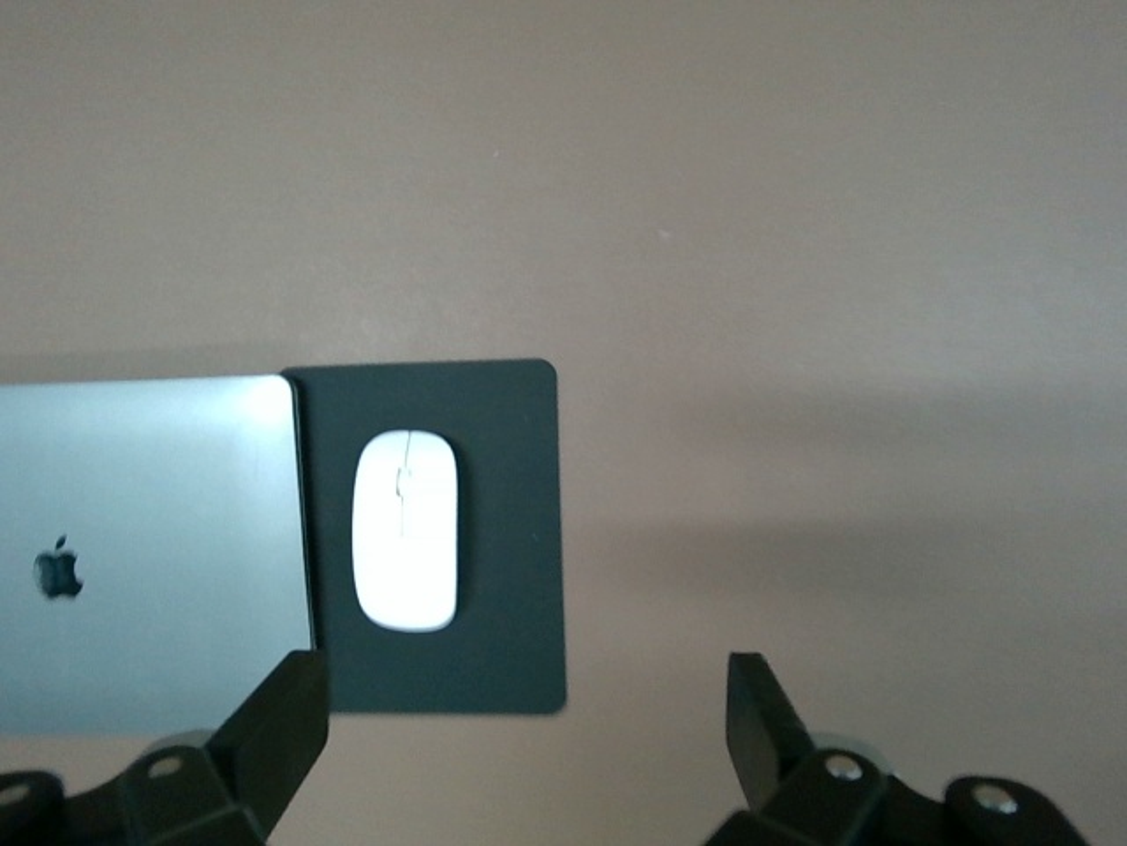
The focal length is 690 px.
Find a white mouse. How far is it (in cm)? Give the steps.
Position in the image: (405, 494)
Edges: (405, 430), (405, 631)
Size in the image = 631 − 430 = 201 px
Real size ≈ 11.5 cm
Distance = focal length × real size / size in the image = 690 × 11.5 / 201 = 39.5 cm
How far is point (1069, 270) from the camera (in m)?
0.362
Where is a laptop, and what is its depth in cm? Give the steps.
Position in the image: (154, 594)
Edges: (155, 381), (155, 732)
Size in the image = 732 − 381 = 351 px
Real size ≈ 21.0 cm
Distance = focal length × real size / size in the image = 690 × 21.0 / 351 = 41.3 cm
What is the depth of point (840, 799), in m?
0.097
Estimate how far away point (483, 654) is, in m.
0.398
